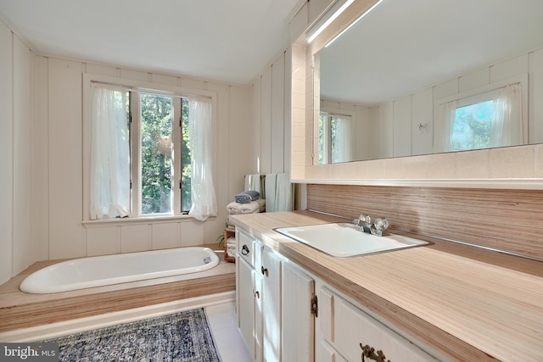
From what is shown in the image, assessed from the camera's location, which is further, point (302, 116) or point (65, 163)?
point (65, 163)

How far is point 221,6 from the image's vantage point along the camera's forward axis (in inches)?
67.1

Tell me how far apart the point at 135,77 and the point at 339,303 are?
309 centimetres

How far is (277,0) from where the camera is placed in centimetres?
165

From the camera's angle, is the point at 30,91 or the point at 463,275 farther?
the point at 30,91

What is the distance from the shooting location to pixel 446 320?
16.0 inches

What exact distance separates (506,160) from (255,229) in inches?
38.5

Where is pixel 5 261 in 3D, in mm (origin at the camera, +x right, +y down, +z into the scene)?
(-2200, 667, 1954)

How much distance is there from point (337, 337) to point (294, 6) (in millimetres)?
1993

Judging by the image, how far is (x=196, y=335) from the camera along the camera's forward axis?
1701mm

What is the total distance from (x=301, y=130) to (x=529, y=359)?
5.25ft

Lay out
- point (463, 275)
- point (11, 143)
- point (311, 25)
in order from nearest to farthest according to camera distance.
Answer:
point (463, 275) → point (311, 25) → point (11, 143)

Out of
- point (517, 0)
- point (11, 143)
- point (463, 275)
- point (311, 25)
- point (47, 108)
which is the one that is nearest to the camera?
point (463, 275)

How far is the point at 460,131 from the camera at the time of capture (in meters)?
0.87

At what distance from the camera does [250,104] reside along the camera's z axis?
3232mm

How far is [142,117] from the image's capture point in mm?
2787

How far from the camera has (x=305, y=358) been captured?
0.79 metres

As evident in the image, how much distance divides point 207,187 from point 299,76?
1.79 m

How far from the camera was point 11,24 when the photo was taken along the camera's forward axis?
6.28 feet

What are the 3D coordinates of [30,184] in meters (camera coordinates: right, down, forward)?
(-2.34, 0.03, 2.30)

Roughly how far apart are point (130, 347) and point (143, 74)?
268 centimetres

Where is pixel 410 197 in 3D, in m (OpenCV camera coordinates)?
(0.60, 0.07, 1.03)

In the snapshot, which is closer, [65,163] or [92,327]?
[92,327]
